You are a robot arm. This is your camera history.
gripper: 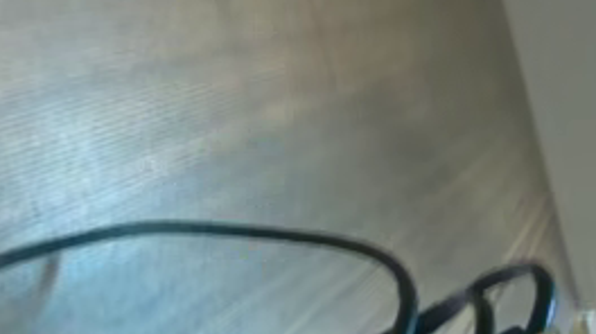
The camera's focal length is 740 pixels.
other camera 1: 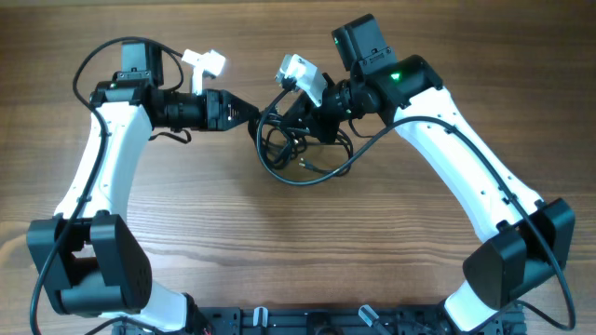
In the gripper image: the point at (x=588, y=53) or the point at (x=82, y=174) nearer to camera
The point at (x=82, y=174)
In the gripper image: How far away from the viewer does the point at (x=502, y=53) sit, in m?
About 0.883 meters
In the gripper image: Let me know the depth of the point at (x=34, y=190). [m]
About 0.313 meters
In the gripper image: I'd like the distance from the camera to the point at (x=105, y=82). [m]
About 0.360 meters
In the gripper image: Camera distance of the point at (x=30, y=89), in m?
About 0.322 meters
